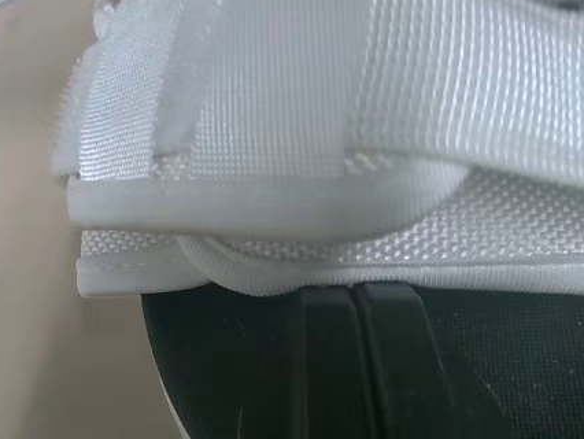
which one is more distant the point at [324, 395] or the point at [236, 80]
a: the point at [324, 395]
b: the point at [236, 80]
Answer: b
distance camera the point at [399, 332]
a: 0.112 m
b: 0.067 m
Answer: b
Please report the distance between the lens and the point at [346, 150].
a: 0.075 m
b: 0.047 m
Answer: a
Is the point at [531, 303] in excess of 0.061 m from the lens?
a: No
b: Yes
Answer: b
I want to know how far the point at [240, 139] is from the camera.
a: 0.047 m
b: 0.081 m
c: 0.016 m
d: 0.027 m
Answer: b
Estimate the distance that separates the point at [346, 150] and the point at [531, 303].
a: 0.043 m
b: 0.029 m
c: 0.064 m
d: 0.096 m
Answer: a
